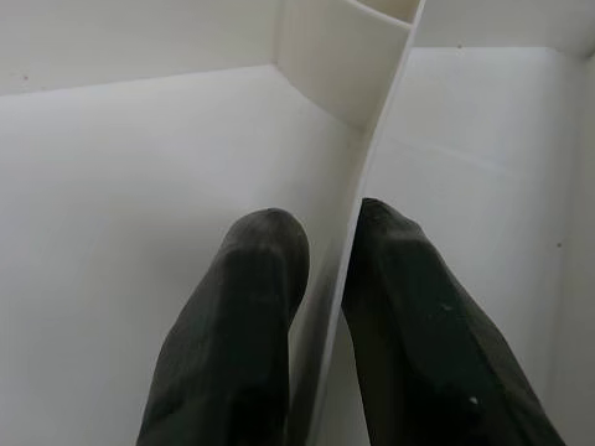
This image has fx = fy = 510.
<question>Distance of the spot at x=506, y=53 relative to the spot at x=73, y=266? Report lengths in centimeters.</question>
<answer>13.5 centimeters</answer>
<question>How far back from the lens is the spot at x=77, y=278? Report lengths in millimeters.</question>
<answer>114 millimeters</answer>
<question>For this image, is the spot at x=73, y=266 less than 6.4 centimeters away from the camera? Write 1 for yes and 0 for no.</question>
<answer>0</answer>
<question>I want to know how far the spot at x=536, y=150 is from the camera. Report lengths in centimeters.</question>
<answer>13.9 centimeters</answer>
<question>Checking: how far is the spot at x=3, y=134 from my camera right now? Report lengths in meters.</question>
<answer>0.130 meters</answer>
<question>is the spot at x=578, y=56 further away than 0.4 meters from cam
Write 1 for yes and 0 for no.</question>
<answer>0</answer>
